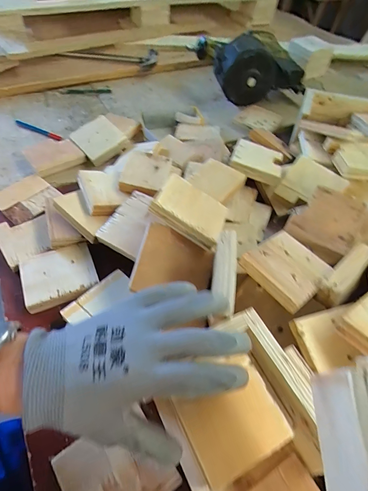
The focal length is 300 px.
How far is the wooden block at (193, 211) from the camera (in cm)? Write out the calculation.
Edges: (158, 192), (221, 233)
Real size ≈ 9.5 cm
Size in the image = √((221 − 158)² + (233 − 192)²) = 75 px
Distance from the camera = focal length × real size ÷ size in the image = 300 × 9.5 ÷ 75 = 38.0 cm
